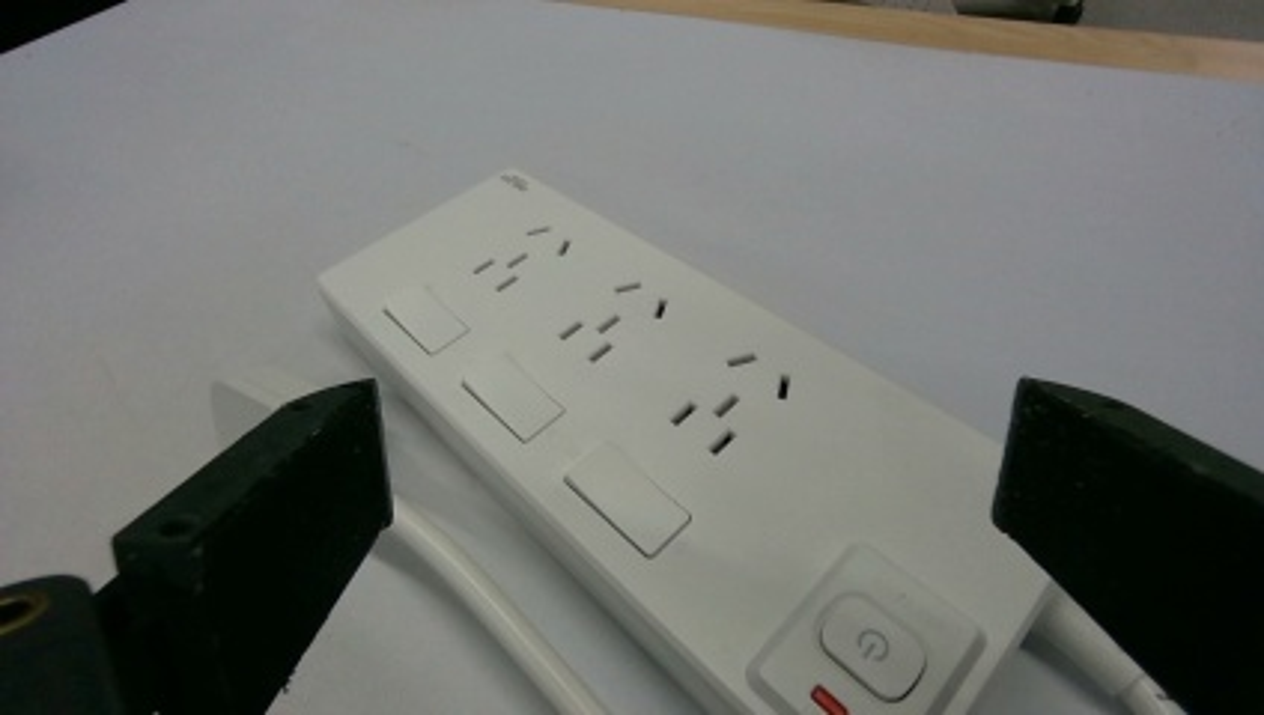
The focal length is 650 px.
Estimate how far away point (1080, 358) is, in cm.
19.1
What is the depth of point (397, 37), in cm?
40.5
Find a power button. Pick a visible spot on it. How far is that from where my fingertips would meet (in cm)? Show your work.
Where the fingertips would meet: at (682, 394), depth ≈ 11.2 cm
Power button: at (871, 644), depth ≈ 12.0 cm
Forward = object depth - fingertip depth = 12.0 - 11.2 = 0.8 cm
Right of the fingertips ≈ 3.6 cm
Down from the fingertips ≈ 4.7 cm
Distance = √(forward² + right² + down²) = √(0.8² + 3.6² + 4.7²) = 6.0 cm
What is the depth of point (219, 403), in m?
0.170
